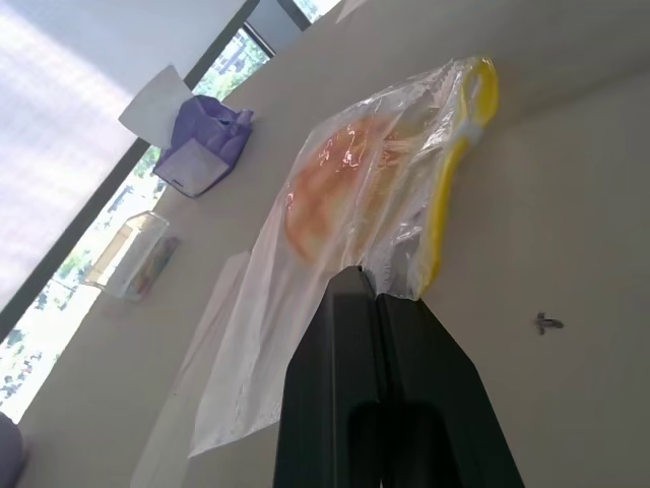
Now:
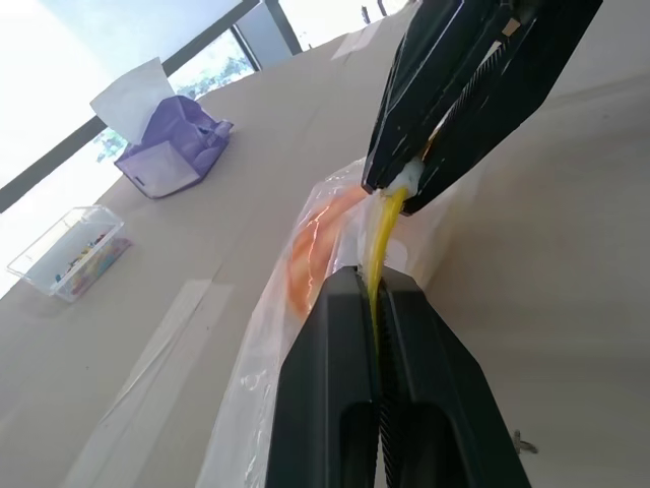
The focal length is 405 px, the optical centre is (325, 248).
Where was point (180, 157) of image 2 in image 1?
[207, 151]
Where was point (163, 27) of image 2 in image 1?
[179, 41]
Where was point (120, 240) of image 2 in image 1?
[169, 239]
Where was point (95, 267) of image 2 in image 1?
[153, 267]
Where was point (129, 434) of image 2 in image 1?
[193, 397]
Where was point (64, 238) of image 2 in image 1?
[123, 248]
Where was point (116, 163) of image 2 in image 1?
[154, 170]
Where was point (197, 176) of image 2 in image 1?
[226, 166]
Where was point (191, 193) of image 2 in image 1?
[224, 183]
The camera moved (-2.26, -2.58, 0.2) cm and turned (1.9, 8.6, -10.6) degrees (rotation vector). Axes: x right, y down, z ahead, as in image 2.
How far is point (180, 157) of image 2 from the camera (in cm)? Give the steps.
Same point in image 1: (207, 151)
Lens distortion: small
Corrected for the turn = (207, 151) rotated by (-1.9, -8.6, 10.6) degrees = (159, 134)
Shift in y = 134 - 157 = -23 px
Pixels from centre = 134 - 248 = -114 px
Depth = (focal length * move down - pixels from centre * move ahead) / shift = (405 * (-2.58) - (-114) * 0.2) / (-23) = (-1044.9 - (-22.8)) / (-23) = -1022.1 / (-23) = 44.4 cm
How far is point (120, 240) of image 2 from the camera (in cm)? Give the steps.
Same point in image 1: (169, 239)
Lens distortion: small
Corrected for the turn = (169, 239) rotated by (-1.9, -8.6, 10.6) degrees = (98, 216)
Shift in y = 216 - 240 = -24 px
Pixels from centre = 216 - 248 = -32 px
Depth = (focal length * move down - pixels from centre * move ahead) / shift = (405 * (-2.58) - (-32) * 0.2) / (-24) = (-1044.9 - (-6.4)) / (-24) = -1038.5 / (-24) = 43.3 cm
